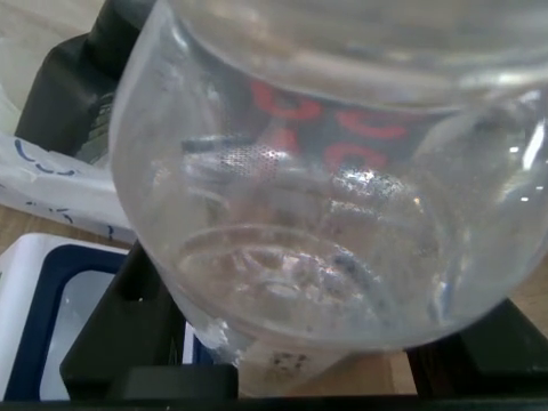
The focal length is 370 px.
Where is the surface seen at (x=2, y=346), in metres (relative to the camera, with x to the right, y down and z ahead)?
(-0.135, 0.071, 0.176)

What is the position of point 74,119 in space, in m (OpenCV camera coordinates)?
(-0.116, -0.050, 0.208)

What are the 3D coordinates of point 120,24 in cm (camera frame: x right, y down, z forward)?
(-7.8, -9.2, 18.3)

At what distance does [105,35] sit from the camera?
0.191 meters

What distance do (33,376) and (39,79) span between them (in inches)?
6.22

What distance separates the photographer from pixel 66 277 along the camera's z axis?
209mm

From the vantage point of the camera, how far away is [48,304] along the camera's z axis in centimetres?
19.7

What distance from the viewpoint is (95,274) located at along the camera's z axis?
0.724 ft

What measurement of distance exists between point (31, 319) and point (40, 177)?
76 millimetres

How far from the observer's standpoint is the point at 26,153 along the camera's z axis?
182 millimetres

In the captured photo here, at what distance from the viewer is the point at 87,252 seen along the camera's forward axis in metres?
0.220

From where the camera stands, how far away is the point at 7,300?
0.611 ft

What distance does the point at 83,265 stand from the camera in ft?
0.715

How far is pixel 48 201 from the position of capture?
0.686ft

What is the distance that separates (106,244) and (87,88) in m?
0.103
